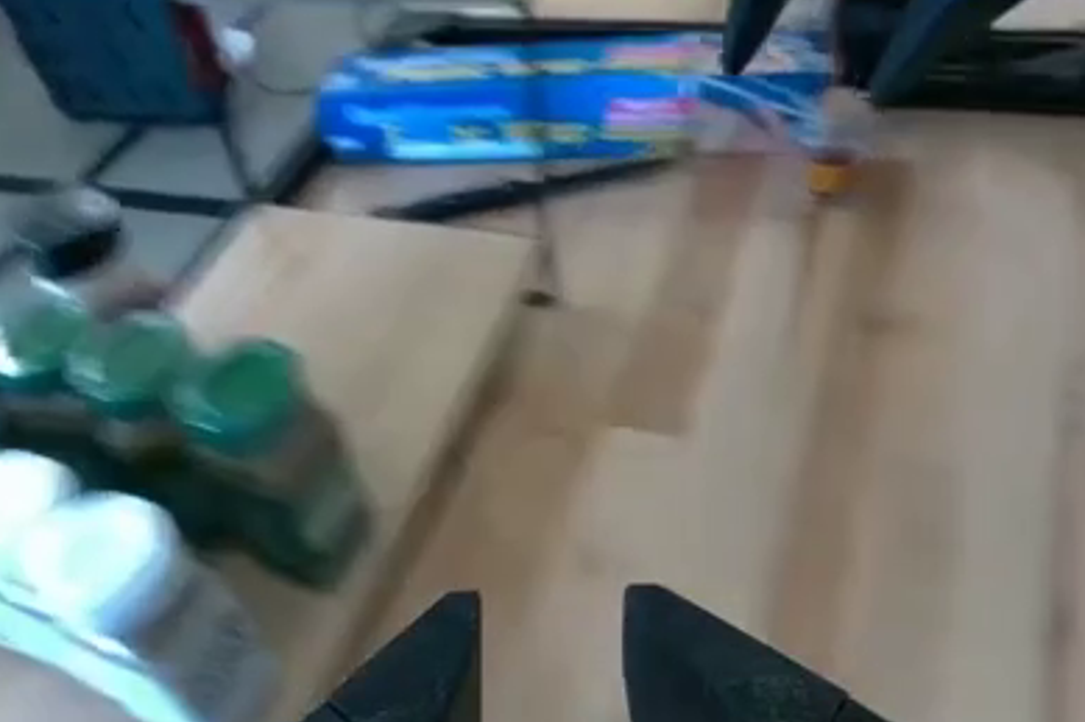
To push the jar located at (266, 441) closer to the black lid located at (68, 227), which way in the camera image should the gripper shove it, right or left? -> left
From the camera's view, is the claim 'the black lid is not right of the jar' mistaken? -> no
